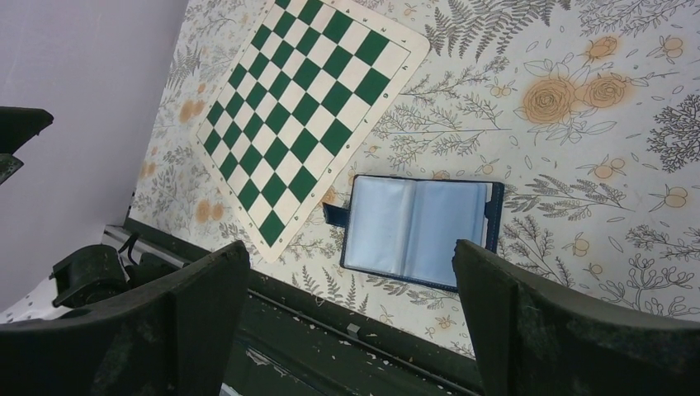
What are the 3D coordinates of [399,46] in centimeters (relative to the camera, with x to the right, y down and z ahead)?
(5.3, -18.1, 41.3)

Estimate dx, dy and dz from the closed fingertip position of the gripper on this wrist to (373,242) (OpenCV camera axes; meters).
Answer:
(0.021, 0.022, 0.215)

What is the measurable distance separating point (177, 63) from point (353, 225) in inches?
23.20

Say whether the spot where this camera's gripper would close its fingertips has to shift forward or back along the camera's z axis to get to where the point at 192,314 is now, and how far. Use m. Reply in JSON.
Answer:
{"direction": "back", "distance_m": 0.052}

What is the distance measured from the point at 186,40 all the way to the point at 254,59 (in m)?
0.256

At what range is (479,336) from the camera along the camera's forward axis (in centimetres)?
11.9

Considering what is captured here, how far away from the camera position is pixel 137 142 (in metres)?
0.800

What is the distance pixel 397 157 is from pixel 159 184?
0.505 m

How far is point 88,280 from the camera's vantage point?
1.515 feet

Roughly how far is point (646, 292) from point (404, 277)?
0.186m

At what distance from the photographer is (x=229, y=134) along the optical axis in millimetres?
571

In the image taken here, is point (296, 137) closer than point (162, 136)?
Yes

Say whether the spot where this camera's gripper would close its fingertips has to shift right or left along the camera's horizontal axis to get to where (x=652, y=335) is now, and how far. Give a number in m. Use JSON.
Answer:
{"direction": "right", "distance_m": 0.043}

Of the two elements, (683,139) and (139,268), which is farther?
(139,268)

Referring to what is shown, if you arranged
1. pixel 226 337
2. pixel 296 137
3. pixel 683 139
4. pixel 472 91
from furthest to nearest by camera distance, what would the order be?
pixel 296 137 > pixel 472 91 > pixel 683 139 > pixel 226 337

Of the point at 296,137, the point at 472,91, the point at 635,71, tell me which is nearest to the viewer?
the point at 635,71

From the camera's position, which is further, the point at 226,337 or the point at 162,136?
the point at 162,136

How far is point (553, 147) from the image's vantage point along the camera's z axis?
301mm

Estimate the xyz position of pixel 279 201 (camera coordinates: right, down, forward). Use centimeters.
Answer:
(-9.9, -0.1, 47.7)

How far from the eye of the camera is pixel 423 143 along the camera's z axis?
37.2 cm

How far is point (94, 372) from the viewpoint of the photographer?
0.061 metres

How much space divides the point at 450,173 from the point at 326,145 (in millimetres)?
167

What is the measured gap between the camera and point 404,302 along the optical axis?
1.156 feet

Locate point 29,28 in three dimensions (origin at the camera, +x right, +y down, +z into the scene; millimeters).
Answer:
(-579, -310, 633)

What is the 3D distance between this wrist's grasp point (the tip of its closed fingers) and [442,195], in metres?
0.208

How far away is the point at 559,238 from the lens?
28.6 cm
